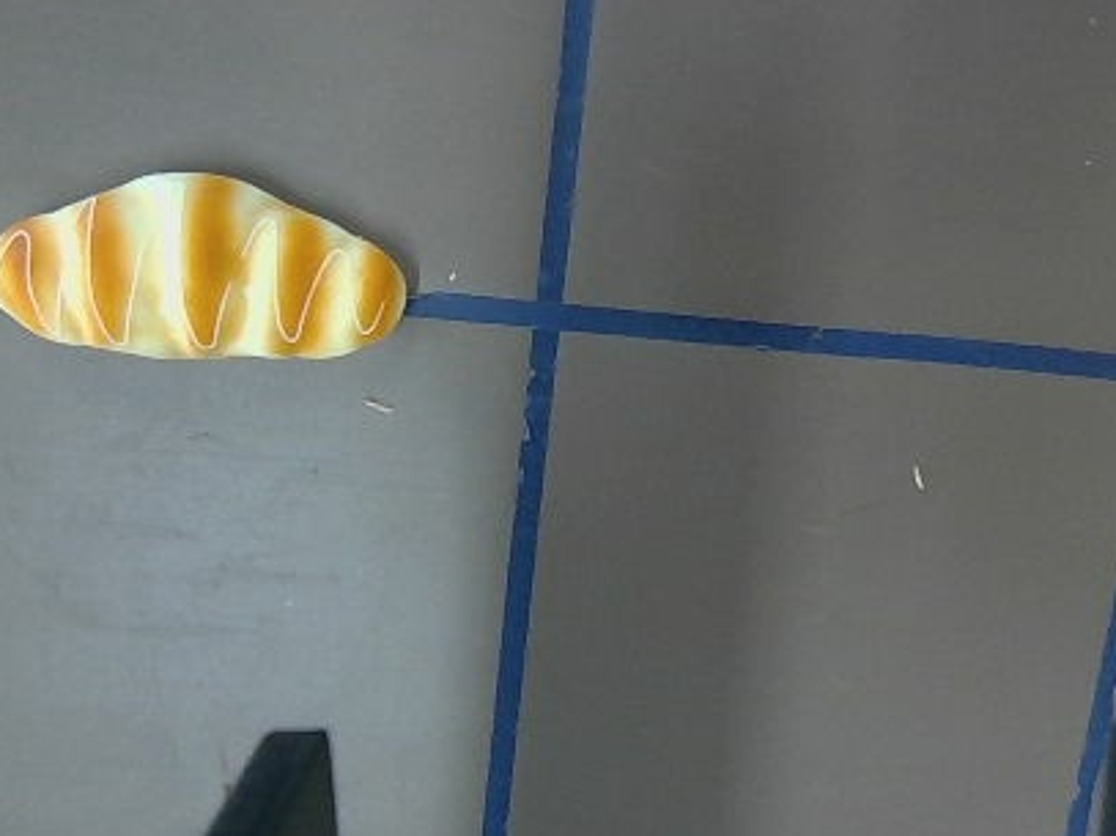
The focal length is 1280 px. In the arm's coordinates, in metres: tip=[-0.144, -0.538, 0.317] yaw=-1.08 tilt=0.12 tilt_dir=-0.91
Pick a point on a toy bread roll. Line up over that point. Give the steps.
Toy bread roll: pixel (196, 269)
Going straight down, the gripper lands at: (577, 396)
Offset right in the picture ≈ -0.123 m
Offset up in the picture ≈ 0.050 m
Picture right, in the arm's axes = (cos(yaw), sin(yaw)) = (cos(-1.08), sin(-1.08)) = (0.471, -0.882)
Picture up, in the arm's axes = (-sin(yaw), cos(yaw)) = (0.882, 0.471)
Move = offset right * picture right + offset up * picture up = -0.123 * (0.471, -0.882) + 0.050 * (0.882, 0.471) = (-0.014, 0.132) m
New position = tip + move = (-0.144, -0.538) + (-0.014, 0.132) = (-0.158, -0.406) m
Length of the move = sqrt((-0.014)^2 + 0.132^2) = 0.133 m
Lined up before the move (within 0.02 m)? 0.133 >= 0.02, so no
